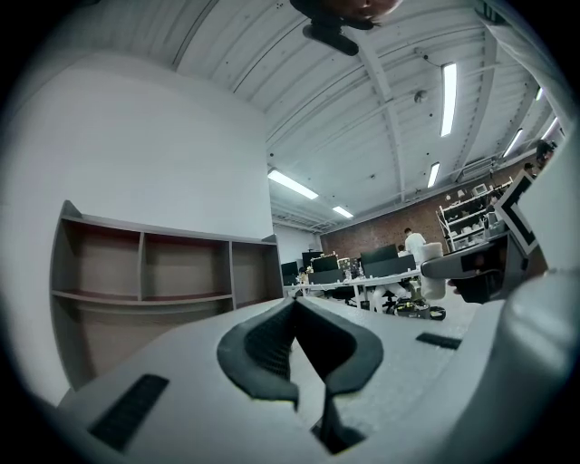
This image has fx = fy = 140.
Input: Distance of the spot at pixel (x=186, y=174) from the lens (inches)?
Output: ~21.8 in
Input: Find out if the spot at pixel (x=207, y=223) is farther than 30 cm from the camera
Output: yes
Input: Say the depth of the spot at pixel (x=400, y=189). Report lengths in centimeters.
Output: ~351.4 cm
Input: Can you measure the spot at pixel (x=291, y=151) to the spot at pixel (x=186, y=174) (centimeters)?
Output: ~189.5 cm
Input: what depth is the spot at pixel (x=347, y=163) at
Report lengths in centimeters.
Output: ~245.2 cm
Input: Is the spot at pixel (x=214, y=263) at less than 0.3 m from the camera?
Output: no
